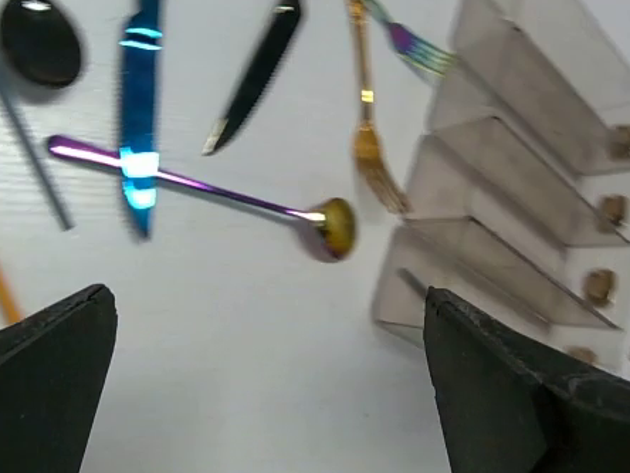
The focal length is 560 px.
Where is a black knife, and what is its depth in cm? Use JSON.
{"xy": [271, 47], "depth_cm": 34.7}
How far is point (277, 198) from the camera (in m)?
0.349
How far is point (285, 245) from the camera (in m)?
0.351
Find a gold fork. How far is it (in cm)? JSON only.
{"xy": [363, 104], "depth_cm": 39.5}
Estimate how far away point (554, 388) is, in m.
0.080
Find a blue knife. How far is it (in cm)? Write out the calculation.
Pixel: (141, 61)
Edges: (120, 64), (158, 65)
Size in the image = sqrt((158 - 120)^2 + (65 - 64)^2) = 38 px
Actual size ≈ 2.0 cm
Distance from the camera = focal length * actual size / size in the image = 560 * 2.0 / 38 = 29.5 cm
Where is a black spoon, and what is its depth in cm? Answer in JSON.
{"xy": [41, 34], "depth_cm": 25.7}
